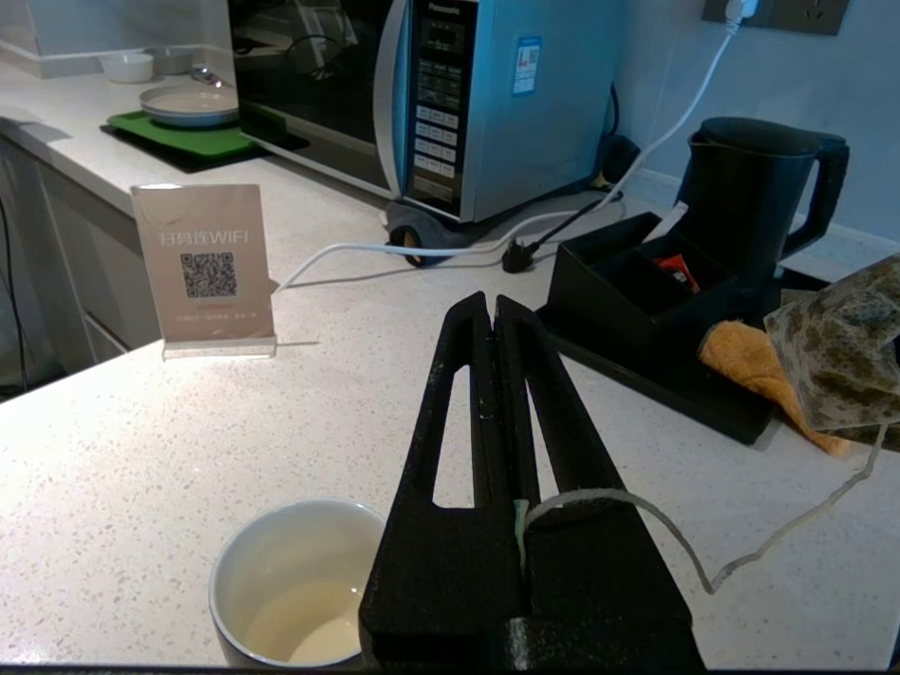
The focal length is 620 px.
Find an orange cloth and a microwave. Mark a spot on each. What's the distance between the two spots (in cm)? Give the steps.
Orange cloth: pixel (738, 353), depth ≈ 55.4 cm
Microwave: pixel (434, 97), depth ≈ 71.4 cm
Gap across the image ≈ 40.2 cm
Depth gap = 71.4 - 55.4 = 16.0 cm
Straight-line distance = √(gap across the image² + depth gap²) = √(40.2² + 16.0²) = 43.3 cm
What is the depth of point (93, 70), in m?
1.40
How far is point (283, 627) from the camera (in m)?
0.30
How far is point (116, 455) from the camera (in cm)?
46.2
